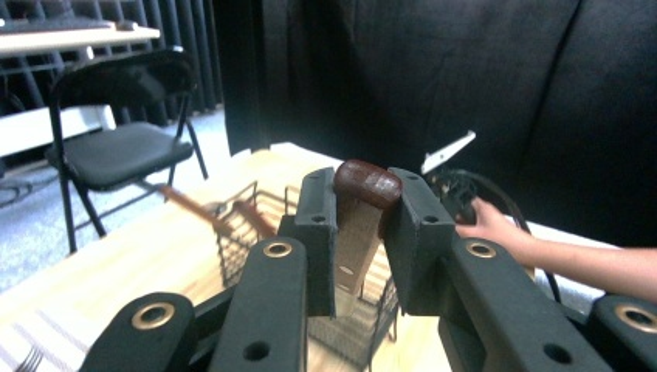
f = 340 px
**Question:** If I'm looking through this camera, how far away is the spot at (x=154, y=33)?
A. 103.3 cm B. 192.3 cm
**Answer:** B

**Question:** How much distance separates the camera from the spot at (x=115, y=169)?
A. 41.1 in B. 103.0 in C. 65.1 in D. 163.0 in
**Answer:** A

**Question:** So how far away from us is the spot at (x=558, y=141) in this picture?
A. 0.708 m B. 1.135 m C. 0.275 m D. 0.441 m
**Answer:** B

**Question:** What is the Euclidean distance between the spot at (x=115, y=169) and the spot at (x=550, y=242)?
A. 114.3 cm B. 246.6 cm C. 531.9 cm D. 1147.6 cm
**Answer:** A

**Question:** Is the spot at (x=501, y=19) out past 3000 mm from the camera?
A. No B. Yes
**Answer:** A

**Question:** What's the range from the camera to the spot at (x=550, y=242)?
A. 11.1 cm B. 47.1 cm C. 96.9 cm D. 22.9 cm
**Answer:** B

